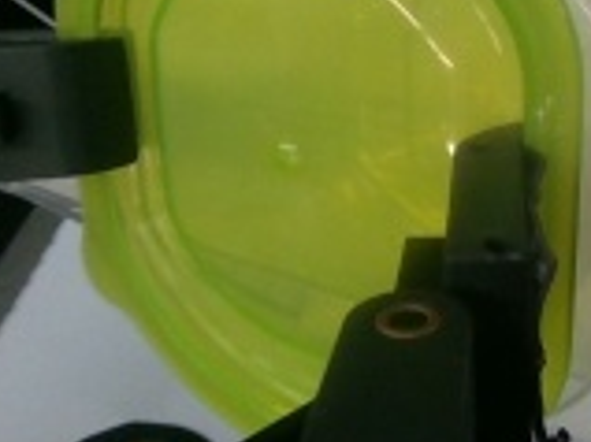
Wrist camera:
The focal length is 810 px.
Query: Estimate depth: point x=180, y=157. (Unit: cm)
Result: 16.5
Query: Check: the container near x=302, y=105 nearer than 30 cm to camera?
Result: Yes.
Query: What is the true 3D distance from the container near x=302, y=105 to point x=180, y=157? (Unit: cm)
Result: 3.5
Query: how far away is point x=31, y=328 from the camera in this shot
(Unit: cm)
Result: 57.2
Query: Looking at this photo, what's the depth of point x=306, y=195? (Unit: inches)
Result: 5.7
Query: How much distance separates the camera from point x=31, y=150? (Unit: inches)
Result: 6.1
